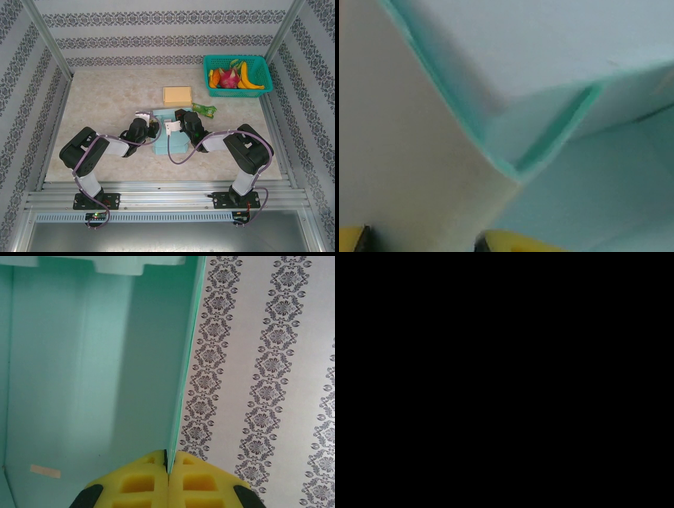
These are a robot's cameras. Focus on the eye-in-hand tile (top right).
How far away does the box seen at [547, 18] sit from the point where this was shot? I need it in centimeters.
7.0 cm.
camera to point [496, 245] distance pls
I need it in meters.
0.084 m.
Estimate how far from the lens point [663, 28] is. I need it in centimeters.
7.8 cm.
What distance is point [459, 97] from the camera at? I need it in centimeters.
6.1 cm.
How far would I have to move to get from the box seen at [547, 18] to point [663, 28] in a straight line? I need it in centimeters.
2.1 cm.
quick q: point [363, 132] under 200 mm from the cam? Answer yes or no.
Yes.
